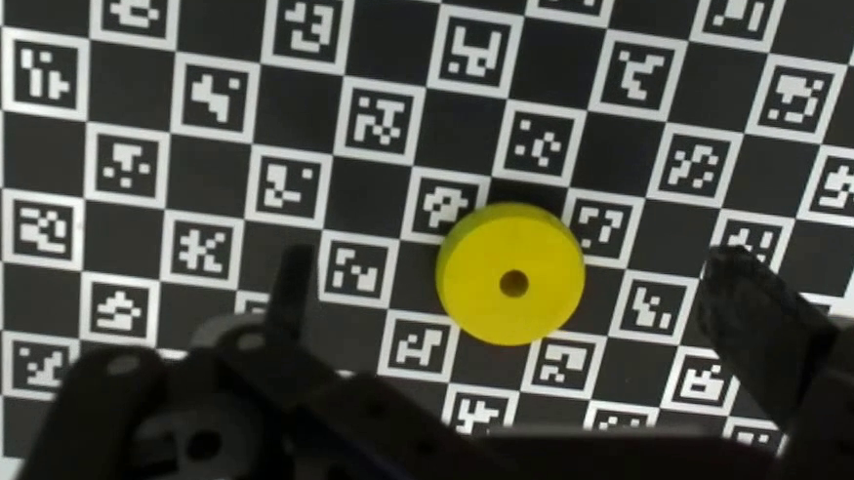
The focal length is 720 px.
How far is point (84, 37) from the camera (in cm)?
16.6
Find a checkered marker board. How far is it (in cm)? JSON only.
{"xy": [164, 46], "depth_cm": 16.7}
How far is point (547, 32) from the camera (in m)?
0.168
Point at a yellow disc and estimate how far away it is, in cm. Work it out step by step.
Pixel: (511, 256)
Edge pixels: (435, 274), (584, 274)
Span in the image = 584 - 435 = 149 px
Real span: about 3.6 cm
Distance = focal length * real span / span in the image = 720 * 3.6 / 149 = 17.4 cm
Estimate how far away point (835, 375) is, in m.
0.100
